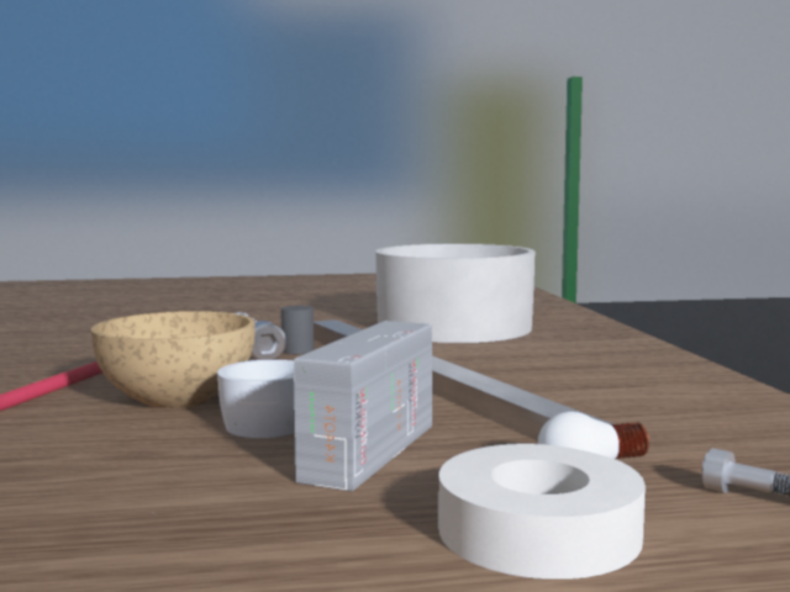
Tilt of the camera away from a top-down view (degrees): 82
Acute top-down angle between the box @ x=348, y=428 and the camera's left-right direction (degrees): 68
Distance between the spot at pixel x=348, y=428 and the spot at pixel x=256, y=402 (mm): 77
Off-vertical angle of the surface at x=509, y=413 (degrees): 0
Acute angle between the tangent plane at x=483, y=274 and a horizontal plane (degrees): 89
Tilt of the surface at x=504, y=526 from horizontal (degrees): 90
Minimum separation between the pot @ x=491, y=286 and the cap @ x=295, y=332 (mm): 69
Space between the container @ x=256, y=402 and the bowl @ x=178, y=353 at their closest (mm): 9
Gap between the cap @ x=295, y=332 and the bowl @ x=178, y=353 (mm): 80
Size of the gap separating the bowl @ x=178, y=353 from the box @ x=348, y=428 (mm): 76
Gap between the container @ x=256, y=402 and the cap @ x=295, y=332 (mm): 136
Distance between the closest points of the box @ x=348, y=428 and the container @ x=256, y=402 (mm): 28
